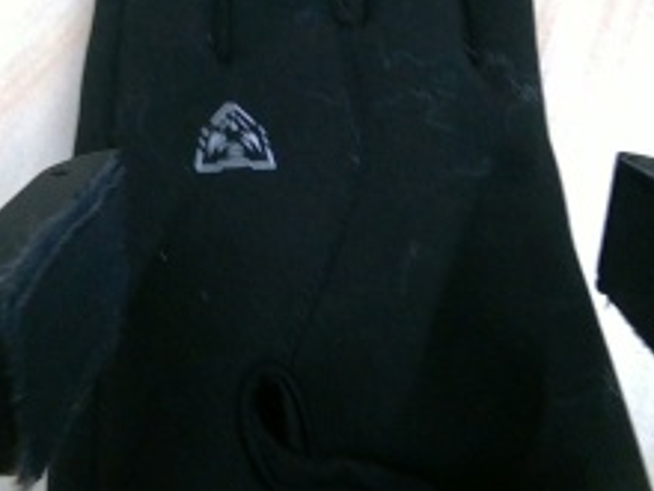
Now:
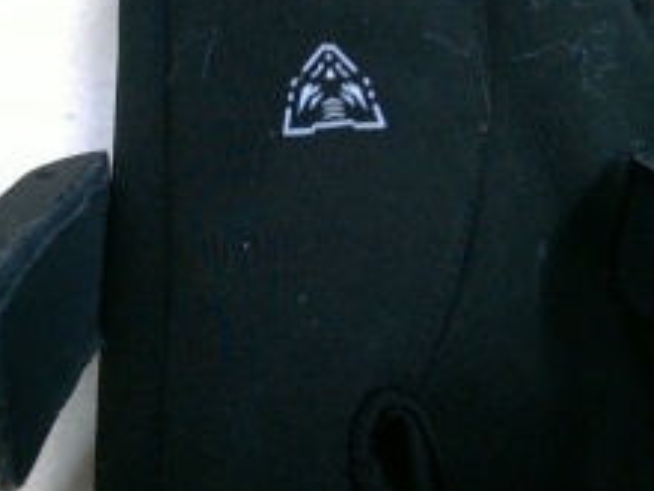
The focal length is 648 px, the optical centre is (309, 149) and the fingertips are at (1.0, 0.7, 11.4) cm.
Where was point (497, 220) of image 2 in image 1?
[361, 232]
